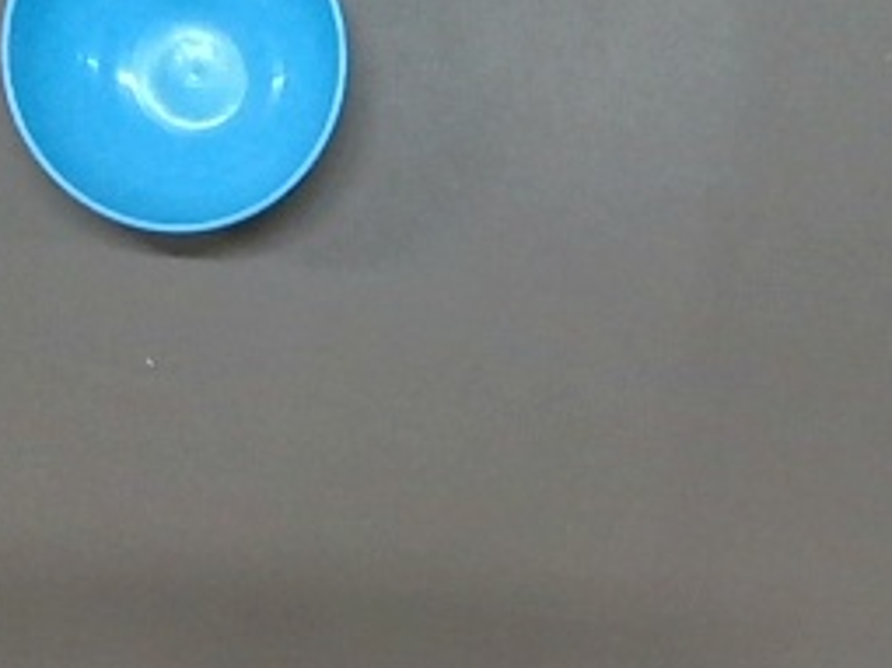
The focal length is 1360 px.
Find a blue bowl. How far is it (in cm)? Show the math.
Position in the image: (169, 22)
Edge pixels: (1, 55), (344, 55)
Apparent size = 344 − 1 = 343 px
Physical size ≈ 13.4 cm
Depth = focal length × physical size ÷ apparent size = 1360 × 13.4 ÷ 343 = 53.1 cm
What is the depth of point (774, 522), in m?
0.609
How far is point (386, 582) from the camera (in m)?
0.611
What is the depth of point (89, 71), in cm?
55.4
